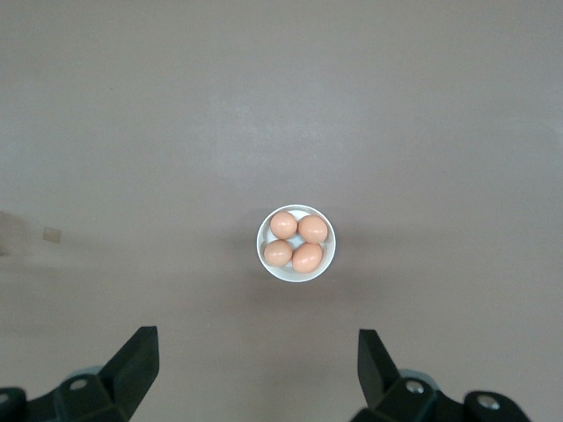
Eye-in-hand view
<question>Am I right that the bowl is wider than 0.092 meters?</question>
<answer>Yes.</answer>
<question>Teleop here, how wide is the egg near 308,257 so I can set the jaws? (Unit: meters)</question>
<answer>0.043</answer>
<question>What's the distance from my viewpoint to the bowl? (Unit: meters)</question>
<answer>0.534</answer>
